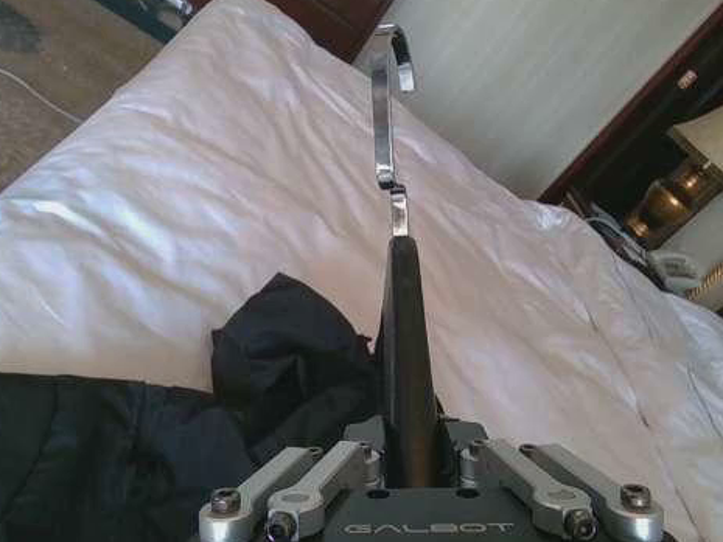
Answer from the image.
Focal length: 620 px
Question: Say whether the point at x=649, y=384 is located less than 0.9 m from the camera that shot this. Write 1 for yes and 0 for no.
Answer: 0

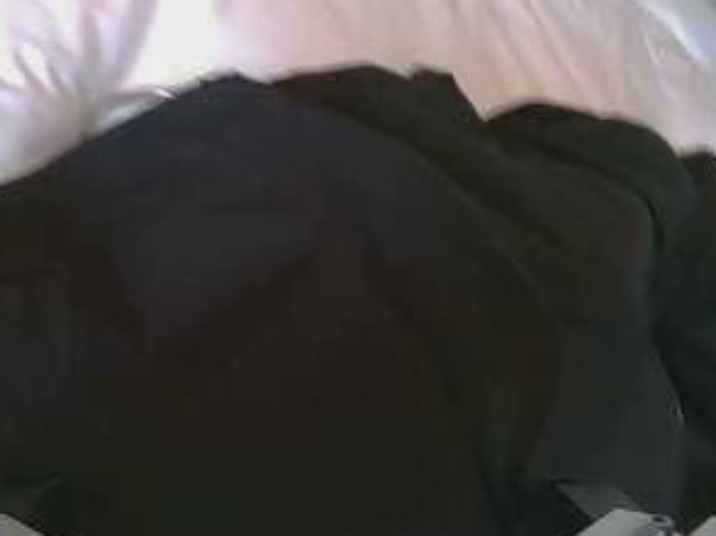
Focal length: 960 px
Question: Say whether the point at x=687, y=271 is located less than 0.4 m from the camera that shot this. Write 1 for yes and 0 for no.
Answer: 0

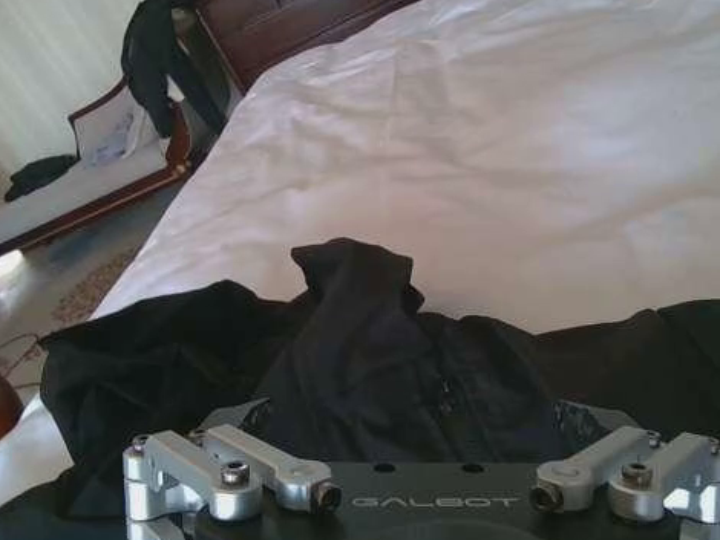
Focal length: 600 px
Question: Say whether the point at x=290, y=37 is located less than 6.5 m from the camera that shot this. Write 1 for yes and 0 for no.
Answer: 1

